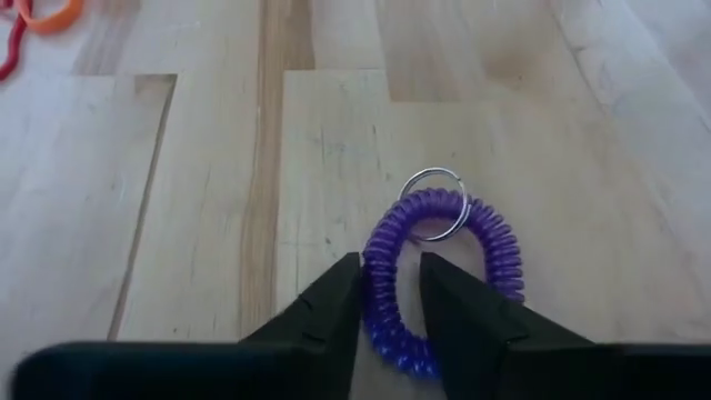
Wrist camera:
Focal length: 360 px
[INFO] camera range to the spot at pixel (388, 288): 9.3 centimeters
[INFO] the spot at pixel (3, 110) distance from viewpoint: 12.5 centimeters
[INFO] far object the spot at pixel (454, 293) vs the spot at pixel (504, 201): the spot at pixel (504, 201)
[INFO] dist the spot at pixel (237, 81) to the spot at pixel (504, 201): 10.6 centimeters
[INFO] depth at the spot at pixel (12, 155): 11.7 centimeters
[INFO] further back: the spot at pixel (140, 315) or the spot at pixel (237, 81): the spot at pixel (237, 81)
